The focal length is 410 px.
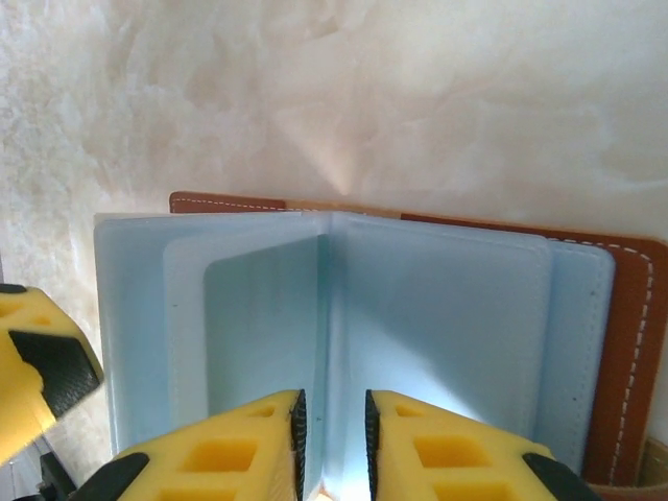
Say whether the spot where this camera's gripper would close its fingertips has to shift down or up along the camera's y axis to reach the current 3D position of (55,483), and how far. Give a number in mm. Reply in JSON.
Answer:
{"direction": "down", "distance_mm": 188}

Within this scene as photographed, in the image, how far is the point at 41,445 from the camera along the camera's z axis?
0.435 m

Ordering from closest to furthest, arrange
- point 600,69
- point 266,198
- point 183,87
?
point 600,69 → point 266,198 → point 183,87

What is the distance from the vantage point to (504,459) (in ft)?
0.203

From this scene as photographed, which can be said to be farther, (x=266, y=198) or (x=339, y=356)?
(x=266, y=198)

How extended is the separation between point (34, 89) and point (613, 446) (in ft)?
1.311

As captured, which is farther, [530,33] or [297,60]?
[297,60]

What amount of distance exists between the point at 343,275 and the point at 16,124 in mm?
382

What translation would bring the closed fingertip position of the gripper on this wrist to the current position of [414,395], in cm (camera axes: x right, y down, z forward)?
(2.1, 0.2, 1.6)

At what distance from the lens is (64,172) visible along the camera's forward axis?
291 millimetres

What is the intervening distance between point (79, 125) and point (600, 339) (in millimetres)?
298

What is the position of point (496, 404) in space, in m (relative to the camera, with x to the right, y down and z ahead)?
(0.037, 0.034, 0.094)

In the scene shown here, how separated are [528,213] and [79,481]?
0.451 metres

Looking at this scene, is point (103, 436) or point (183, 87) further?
point (103, 436)

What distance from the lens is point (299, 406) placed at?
8.7 cm

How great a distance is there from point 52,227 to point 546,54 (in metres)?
0.359

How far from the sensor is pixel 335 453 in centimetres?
13.3

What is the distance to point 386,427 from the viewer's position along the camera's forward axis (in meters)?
0.073

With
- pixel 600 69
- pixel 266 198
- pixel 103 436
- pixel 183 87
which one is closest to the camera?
pixel 600 69

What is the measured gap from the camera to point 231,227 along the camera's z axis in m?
0.100

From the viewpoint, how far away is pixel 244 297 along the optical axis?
10.2 cm

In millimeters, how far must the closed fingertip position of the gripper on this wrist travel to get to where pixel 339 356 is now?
34

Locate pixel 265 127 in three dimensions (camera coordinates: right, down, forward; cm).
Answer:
(-2.4, -4.5, 14.6)

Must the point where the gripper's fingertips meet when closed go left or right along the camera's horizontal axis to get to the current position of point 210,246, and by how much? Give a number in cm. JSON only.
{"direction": "left", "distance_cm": 2.8}

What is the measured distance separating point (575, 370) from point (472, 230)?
0.036m

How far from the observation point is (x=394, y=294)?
0.110m

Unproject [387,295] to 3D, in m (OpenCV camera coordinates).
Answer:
(0.015, 0.011, 0.112)
